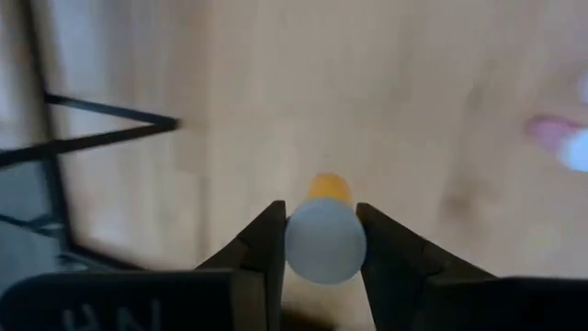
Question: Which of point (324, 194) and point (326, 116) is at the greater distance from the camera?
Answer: point (326, 116)

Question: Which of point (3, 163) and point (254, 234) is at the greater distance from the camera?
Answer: point (3, 163)

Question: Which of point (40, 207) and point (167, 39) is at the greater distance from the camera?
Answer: point (40, 207)

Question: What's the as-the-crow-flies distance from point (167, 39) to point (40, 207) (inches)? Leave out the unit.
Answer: 12.5

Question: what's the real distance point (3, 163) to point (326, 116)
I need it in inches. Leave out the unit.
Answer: 9.7

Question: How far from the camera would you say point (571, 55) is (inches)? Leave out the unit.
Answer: 9.2

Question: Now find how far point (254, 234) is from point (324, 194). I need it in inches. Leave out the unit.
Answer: 1.0

